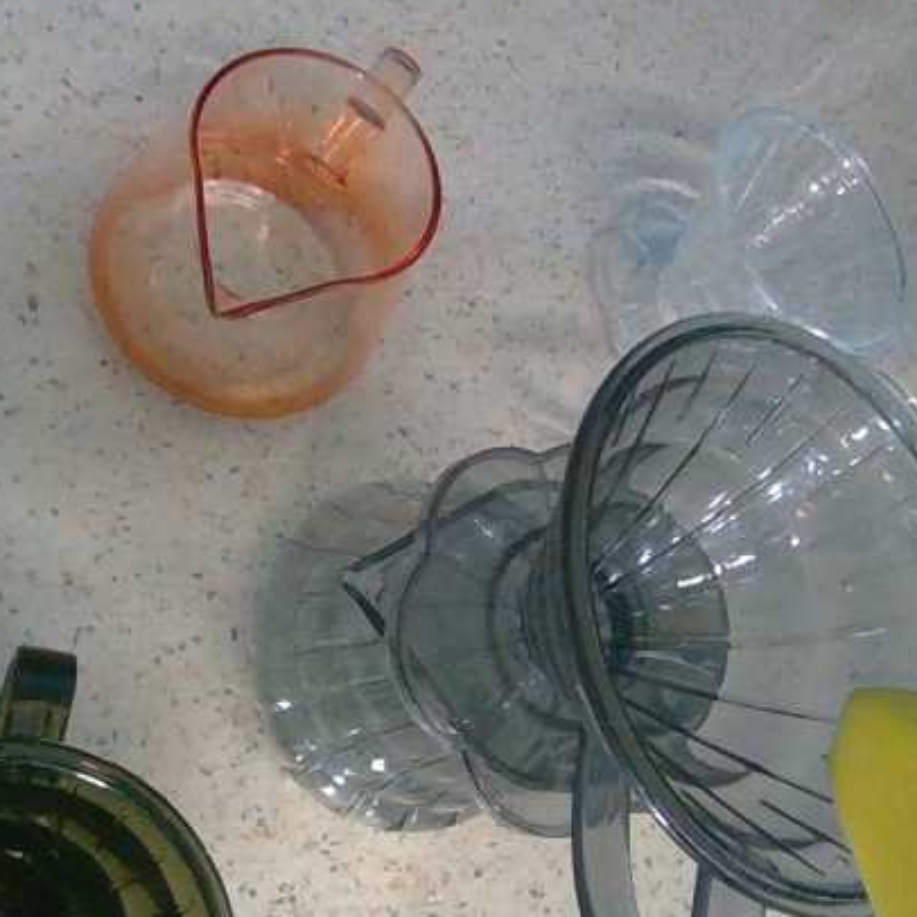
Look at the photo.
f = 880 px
[request] Would the NumPy slice img[:, :img.shape[1] // 2] include the dripper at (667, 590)?
[reply] No
[request] Would denying that the dripper is to the left of the orange pitcher be a mistake?
[reply] No
[request] Which of the dripper or the orange pitcher would a ball rolled straight from the camera at constant speed hit first, if aimed at each in turn?
[reply] The dripper
[request] Towing the orange pitcher and the dripper away from the lens together, is the orange pitcher the trailing one?
[reply] No
[request] Moving your eyes downward from the top of the picture, which do you hit first: the orange pitcher or the dripper?
[reply] The orange pitcher
[request] Should a rope on the orange pitcher be pulled rightwards to centre it in the frame?
[reply] Yes
